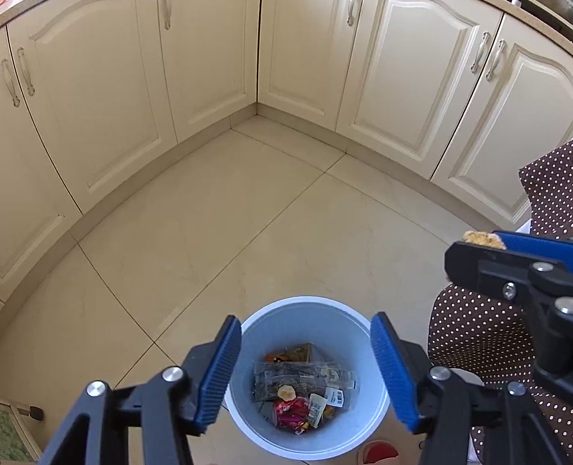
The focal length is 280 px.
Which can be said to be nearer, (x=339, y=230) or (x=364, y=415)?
(x=364, y=415)

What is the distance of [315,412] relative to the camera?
1.474 feet

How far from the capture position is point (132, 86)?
628 mm

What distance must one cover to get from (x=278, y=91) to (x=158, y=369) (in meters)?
1.05

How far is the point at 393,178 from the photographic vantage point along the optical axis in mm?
977

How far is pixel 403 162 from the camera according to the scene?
0.91m

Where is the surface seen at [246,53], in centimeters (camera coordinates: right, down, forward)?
(-16.4, -70.1, 90.6)

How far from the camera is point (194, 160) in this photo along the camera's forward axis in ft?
3.21

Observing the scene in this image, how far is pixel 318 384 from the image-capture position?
48.3cm

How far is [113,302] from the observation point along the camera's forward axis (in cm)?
62.8

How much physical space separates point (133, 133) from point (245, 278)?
1.881ft

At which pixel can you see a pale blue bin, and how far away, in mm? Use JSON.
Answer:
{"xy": [325, 327], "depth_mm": 468}

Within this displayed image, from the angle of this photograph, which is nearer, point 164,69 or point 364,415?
point 364,415

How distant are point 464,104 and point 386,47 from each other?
29.2 centimetres

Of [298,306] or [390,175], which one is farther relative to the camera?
[390,175]

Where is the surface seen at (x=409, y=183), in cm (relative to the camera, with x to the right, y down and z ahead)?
(45.2, -18.8, 94.2)

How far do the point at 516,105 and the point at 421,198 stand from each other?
0.50 meters

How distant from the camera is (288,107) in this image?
1058 millimetres

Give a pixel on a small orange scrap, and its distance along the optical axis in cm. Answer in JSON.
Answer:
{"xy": [287, 392], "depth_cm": 47.5}
